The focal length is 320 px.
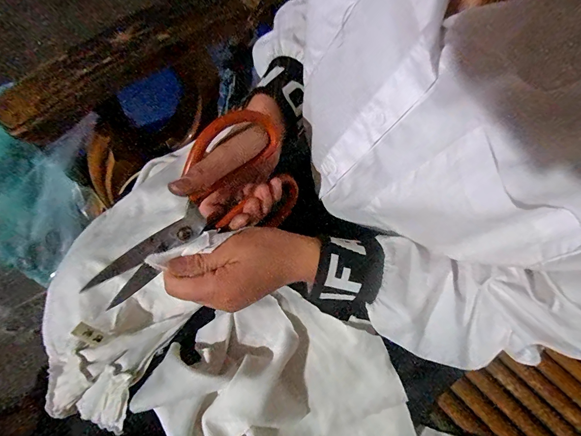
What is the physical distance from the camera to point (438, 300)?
275 millimetres

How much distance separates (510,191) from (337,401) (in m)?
0.29

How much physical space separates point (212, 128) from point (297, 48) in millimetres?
140

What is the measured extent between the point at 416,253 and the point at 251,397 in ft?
0.66

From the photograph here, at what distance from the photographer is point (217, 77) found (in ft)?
1.77

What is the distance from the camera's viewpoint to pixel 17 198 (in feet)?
2.16

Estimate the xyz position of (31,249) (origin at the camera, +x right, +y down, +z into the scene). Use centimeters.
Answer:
(-53.3, 6.5, 65.7)

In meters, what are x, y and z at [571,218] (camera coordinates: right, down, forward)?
(0.159, 0.000, 0.181)

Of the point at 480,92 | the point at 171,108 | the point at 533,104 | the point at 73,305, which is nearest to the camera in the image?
the point at 533,104

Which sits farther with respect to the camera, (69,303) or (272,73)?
(69,303)

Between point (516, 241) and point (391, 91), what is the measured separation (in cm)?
13.6

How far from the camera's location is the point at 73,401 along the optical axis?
33.8 centimetres

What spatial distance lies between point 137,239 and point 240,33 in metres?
0.36

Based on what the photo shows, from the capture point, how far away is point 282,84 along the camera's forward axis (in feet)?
1.04

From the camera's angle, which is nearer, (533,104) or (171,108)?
(533,104)

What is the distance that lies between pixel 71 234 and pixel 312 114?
65.2 cm

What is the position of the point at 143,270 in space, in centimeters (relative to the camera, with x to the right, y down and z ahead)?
(-12.2, 4.4, 26.5)

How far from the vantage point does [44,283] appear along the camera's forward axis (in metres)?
0.67

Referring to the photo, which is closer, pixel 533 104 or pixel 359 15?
pixel 533 104

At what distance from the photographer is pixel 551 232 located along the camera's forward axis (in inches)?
7.37

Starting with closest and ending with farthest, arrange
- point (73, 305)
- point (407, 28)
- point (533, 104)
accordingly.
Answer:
point (533, 104) → point (407, 28) → point (73, 305)

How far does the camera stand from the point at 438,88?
8.45 inches

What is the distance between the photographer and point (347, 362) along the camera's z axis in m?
0.35
